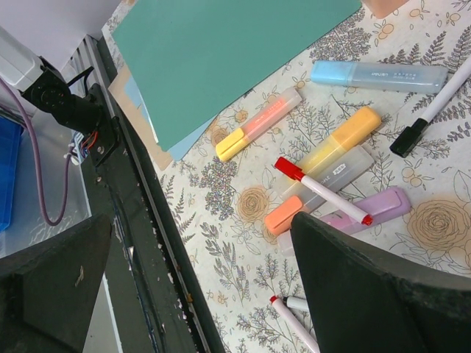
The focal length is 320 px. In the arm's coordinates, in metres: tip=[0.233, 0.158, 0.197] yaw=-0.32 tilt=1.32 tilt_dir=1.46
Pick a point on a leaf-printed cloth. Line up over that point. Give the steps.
Leaf-printed cloth: at (452, 235)
Spot straight below the gripper: (336, 259)
Gap right in the picture ~ 0.089 m
Gap up in the picture ~ 0.009 m
Picture right, in the arm's axes = (cos(yaw), sin(yaw)) = (cos(-0.32), sin(-0.32)) = (0.949, -0.315)
Picture up, in the arm's axes = (-sin(yaw), cos(yaw)) = (0.315, 0.949)
Move = gap right * picture right + gap up * picture up = 0.089 * (0.949, -0.315) + 0.009 * (0.315, 0.949) = (0.087, -0.019) m
Target = tip + move = (0.233, 0.158) + (0.087, -0.019) = (0.320, 0.139) m
Length of the move = sqrt(0.087**2 + (-0.019)**2) = 0.089 m
Lined up before moving (within 0.02 m)? 0.089 >= 0.02, so no
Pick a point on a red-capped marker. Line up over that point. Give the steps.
Red-capped marker: at (294, 172)
Spot straight below the gripper: (336, 259)
Gap right in the picture ~ -0.019 m
Gap up in the picture ~ 0.081 m
Picture right, in the arm's axes = (cos(yaw), sin(yaw)) = (cos(-0.32), sin(-0.32)) = (0.949, -0.315)
Picture up, in the arm's axes = (-sin(yaw), cos(yaw)) = (0.315, 0.949)
Move = gap right * picture right + gap up * picture up = -0.019 * (0.949, -0.315) + 0.081 * (0.315, 0.949) = (0.007, 0.083) m
Target = tip + move = (0.233, 0.158) + (0.007, 0.083) = (0.240, 0.241) m
Length of the move = sqrt(0.007**2 + 0.083**2) = 0.083 m
Lined up before moving (within 0.02 m)? 0.083 >= 0.02, so no
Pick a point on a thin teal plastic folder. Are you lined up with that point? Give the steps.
Thin teal plastic folder: at (204, 47)
Spot straight below the gripper: (336, 259)
Gap right in the picture ~ -0.137 m
Gap up in the picture ~ 0.316 m
Picture right, in the arm's axes = (cos(yaw), sin(yaw)) = (cos(-0.32), sin(-0.32)) = (0.949, -0.315)
Picture up, in the arm's axes = (-sin(yaw), cos(yaw)) = (0.315, 0.949)
Move = gap right * picture right + gap up * picture up = -0.137 * (0.949, -0.315) + 0.316 * (0.315, 0.949) = (-0.030, 0.343) m
Target = tip + move = (0.233, 0.158) + (-0.030, 0.343) = (0.203, 0.501) m
Length of the move = sqrt((-0.030)**2 + 0.343**2) = 0.344 m
Lined up (within 0.02 m)? 0.344 >= 0.02, so no
